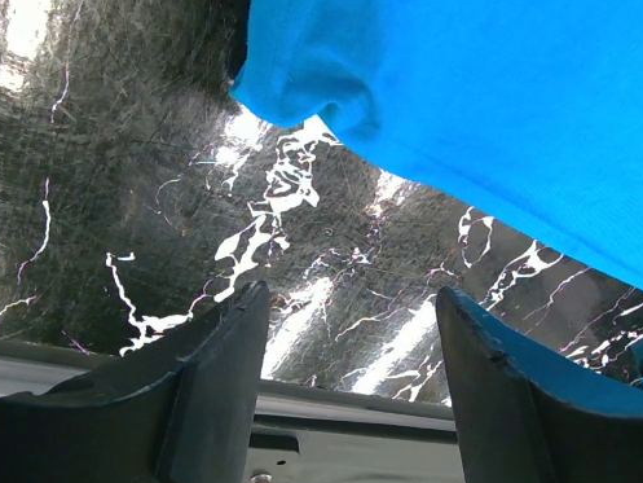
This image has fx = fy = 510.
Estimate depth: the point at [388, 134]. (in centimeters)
17.5 centimeters
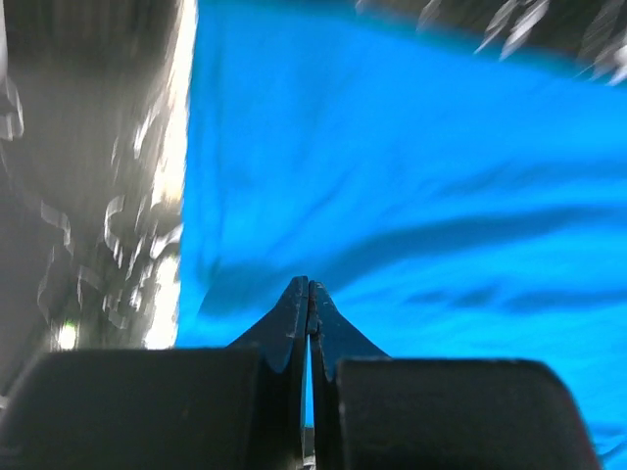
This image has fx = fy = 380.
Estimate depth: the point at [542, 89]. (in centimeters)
16.1 centimeters
